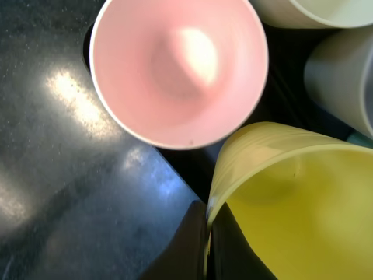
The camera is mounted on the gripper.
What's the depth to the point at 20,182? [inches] 8 inches
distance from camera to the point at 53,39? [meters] 0.19 meters
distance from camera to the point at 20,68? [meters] 0.19 meters
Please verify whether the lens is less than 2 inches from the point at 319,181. No
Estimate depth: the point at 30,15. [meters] 0.18 meters
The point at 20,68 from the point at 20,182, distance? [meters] 0.09 meters
